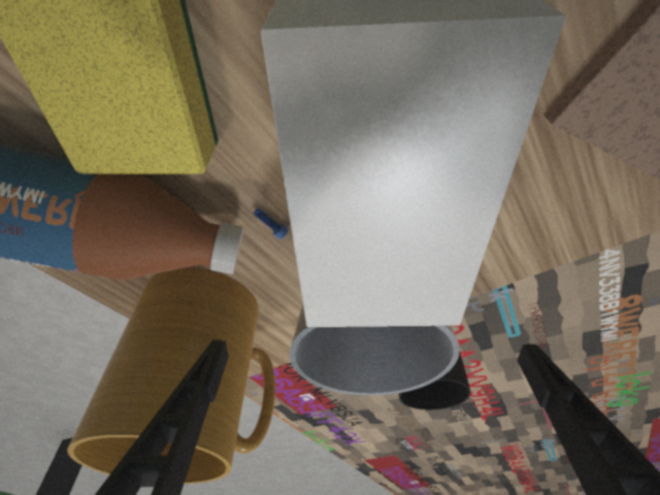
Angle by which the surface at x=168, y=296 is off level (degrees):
89°
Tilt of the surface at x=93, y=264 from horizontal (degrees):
3°
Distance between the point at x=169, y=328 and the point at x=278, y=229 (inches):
4 inches
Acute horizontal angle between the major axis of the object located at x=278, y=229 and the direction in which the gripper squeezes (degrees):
52°
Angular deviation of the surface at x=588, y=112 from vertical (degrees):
90°
